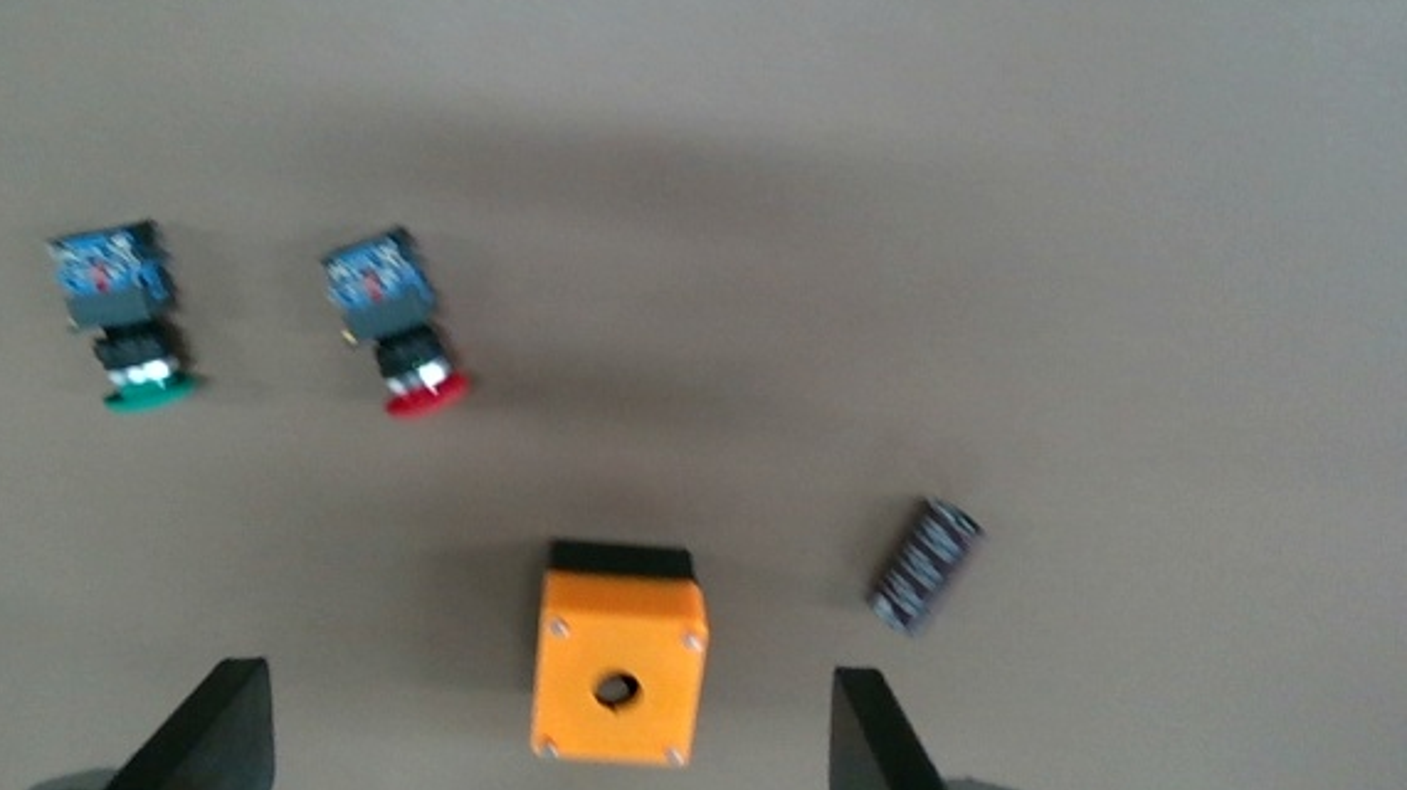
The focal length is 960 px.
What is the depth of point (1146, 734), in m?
0.523
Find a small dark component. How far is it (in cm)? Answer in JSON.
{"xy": [917, 573], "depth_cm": 45.9}
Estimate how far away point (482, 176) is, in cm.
41.2
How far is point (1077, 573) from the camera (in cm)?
48.7
